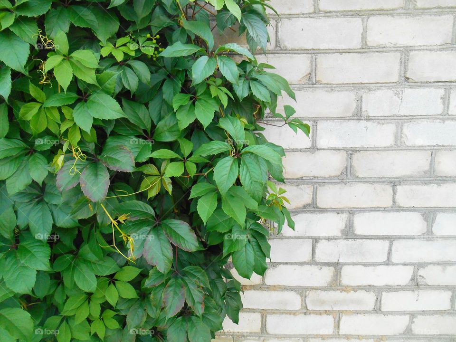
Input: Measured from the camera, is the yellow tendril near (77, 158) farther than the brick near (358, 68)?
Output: no
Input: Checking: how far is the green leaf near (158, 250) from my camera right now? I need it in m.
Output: about 1.31 metres
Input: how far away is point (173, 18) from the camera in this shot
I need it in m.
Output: about 1.41 metres
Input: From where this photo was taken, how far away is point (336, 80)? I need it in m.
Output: about 1.63 metres
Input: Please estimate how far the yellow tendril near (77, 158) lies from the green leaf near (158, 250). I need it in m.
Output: about 0.31 metres
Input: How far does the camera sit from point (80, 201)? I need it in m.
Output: about 1.32 metres
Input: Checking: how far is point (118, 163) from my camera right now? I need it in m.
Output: about 1.29 metres
